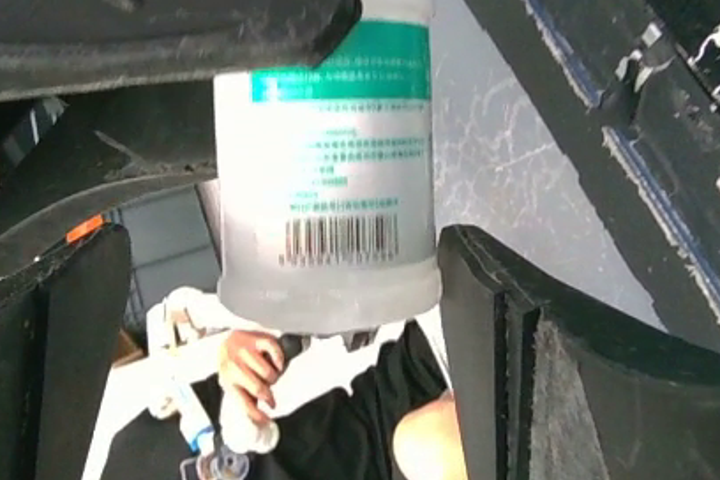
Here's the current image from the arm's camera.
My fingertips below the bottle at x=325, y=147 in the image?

Yes.

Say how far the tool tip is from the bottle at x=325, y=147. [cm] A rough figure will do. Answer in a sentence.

From the end effector fingertips to the bottle at x=325, y=147 it is 3cm.

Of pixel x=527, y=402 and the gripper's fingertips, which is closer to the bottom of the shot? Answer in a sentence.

Pixel x=527, y=402 is nearer the bottom of the shot than the gripper's fingertips.

